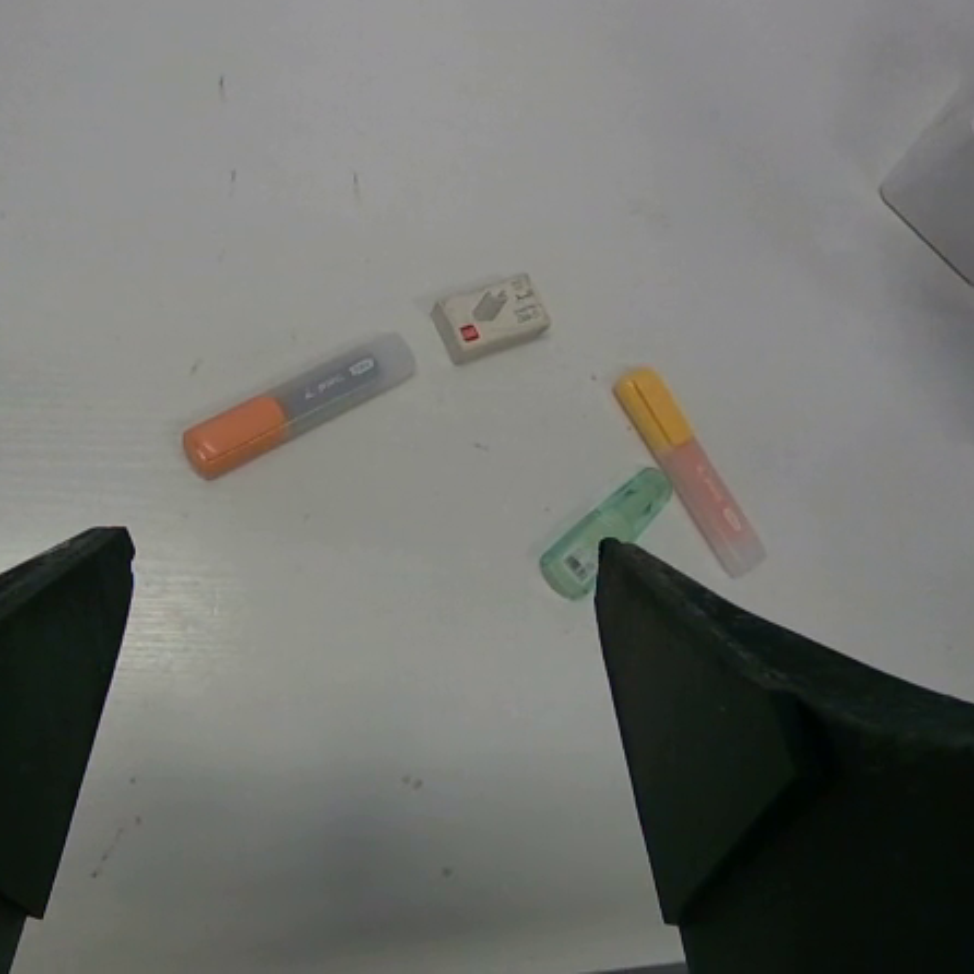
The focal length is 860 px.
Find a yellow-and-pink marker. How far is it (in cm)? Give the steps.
Pixel: (691, 468)
Edges: (627, 371), (752, 568)
Size in the image = √((752 − 627)² + (568 − 371)²) = 233 px
Actual size ≈ 12.0 cm
Depth = focal length × actual size ÷ size in the image = 860 × 12.0 ÷ 233 = 44.3 cm
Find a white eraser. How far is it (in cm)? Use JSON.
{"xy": [492, 319], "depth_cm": 43.1}
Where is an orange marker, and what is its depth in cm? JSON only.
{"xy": [300, 405], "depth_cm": 39.6}
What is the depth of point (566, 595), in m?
0.413
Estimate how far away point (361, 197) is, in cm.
45.0
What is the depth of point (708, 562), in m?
0.441
